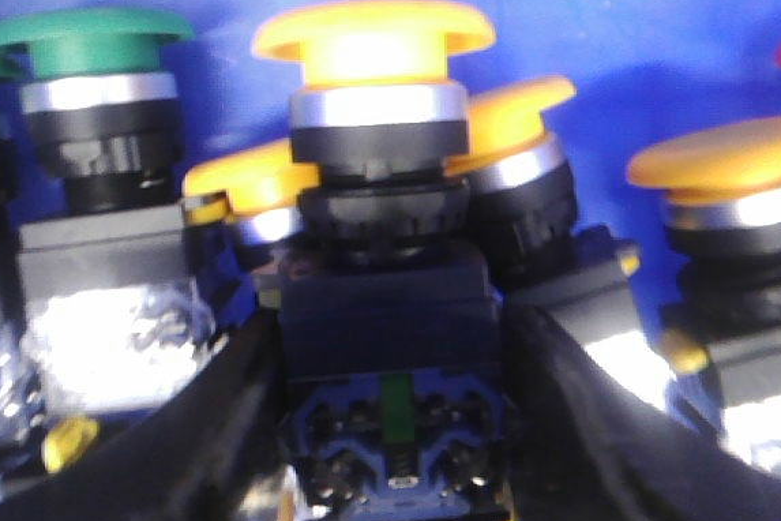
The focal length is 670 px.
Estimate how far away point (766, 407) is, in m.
0.130
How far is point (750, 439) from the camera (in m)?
0.132
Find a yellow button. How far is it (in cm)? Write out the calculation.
Position in the image: (382, 40)
Edge pixels: (252, 47), (493, 35)
Apparent span = √((493 - 252)² + (47 - 35)²) = 241 px
Real span ≈ 3.7 cm
Distance from the camera = focal length × real span / apparent span = 670 × 3.7 / 241 = 10.3 cm
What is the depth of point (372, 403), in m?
0.102
